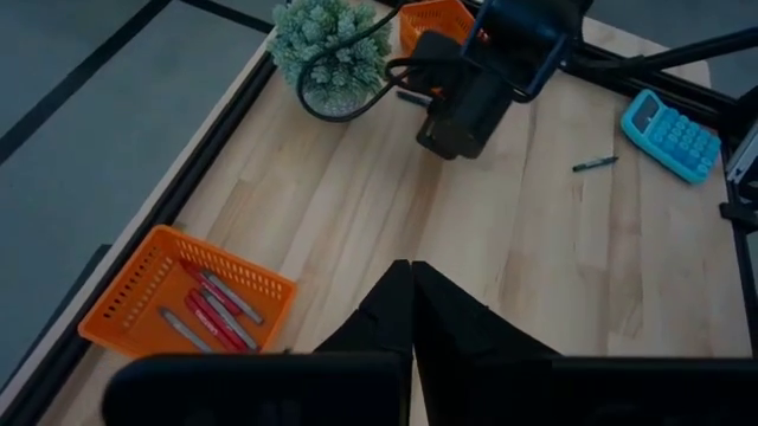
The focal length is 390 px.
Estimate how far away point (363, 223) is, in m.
0.473
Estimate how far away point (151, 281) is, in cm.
38.3
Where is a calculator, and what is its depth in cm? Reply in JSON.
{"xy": [672, 137], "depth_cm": 60.9}
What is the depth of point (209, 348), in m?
0.375
